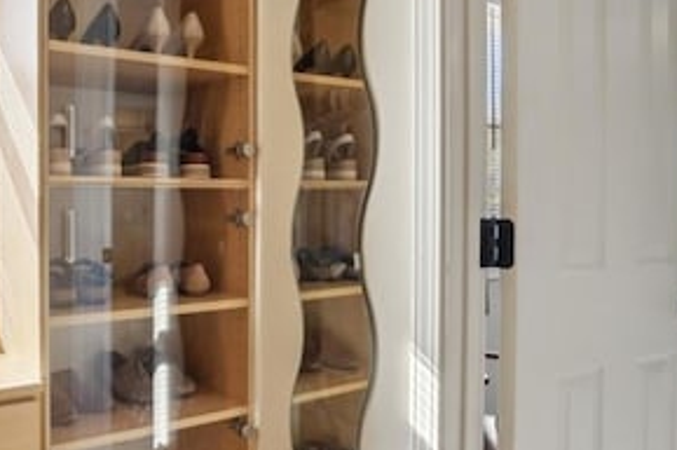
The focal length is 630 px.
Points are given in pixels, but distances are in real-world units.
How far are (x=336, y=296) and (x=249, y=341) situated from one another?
0.31 m

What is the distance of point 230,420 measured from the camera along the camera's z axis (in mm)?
1691

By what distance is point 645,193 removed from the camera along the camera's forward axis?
60.7 inches

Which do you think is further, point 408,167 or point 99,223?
point 99,223

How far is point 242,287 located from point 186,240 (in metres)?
0.21

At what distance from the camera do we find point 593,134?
1.44 m

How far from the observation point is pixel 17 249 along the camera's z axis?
1.39 metres

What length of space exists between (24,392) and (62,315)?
244 mm

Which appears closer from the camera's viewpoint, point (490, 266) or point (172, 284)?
point (490, 266)

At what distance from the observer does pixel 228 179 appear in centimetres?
166

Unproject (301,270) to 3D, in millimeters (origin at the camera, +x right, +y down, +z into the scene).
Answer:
(-104, 111, 1552)

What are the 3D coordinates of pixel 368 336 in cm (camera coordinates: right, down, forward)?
(5, 24, 142)

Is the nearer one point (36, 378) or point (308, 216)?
point (36, 378)

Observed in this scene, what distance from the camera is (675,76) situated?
160cm

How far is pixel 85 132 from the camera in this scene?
4.89 feet

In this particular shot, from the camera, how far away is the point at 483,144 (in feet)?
4.22

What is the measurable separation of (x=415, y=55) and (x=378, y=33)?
0.13 meters

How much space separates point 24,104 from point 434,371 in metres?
1.06

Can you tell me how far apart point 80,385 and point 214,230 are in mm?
534

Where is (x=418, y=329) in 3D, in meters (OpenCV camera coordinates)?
(0.14, 0.20, 1.29)

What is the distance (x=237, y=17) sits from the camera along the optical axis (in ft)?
5.44
